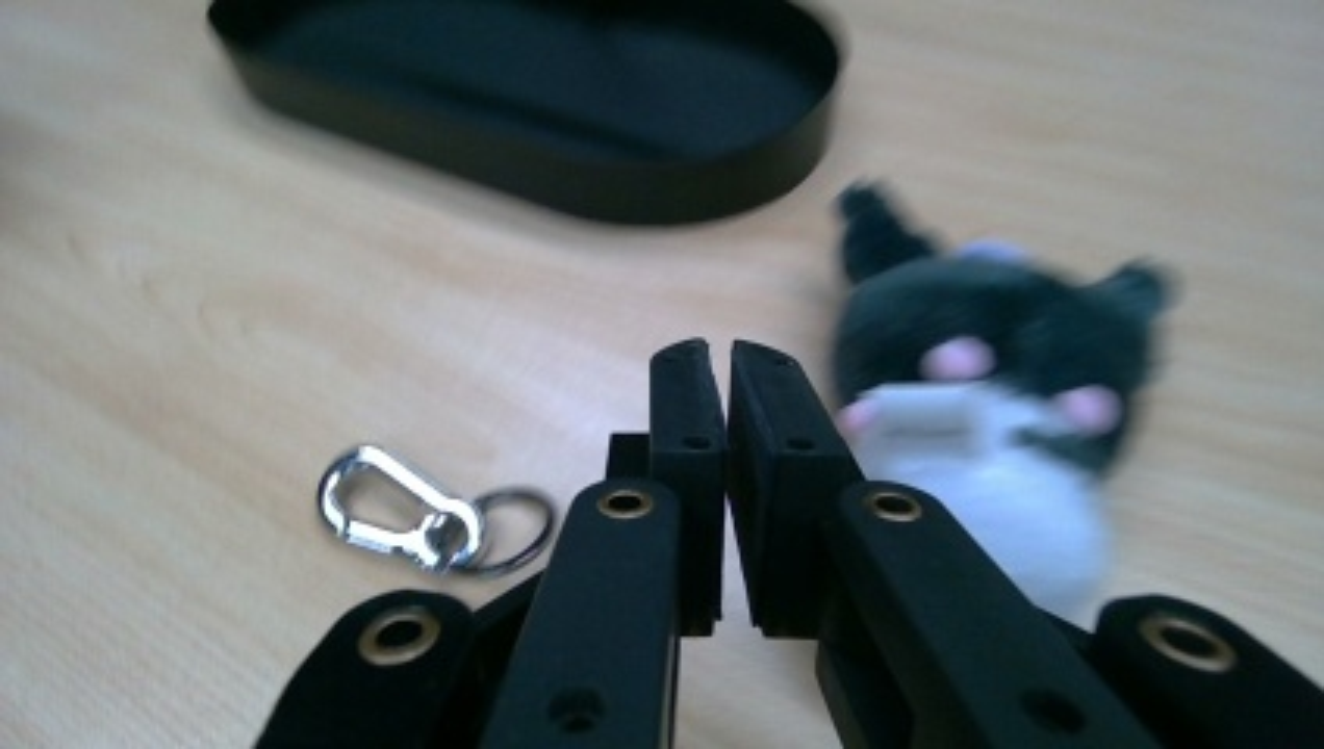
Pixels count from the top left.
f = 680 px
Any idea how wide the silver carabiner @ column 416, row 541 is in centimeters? 2.2
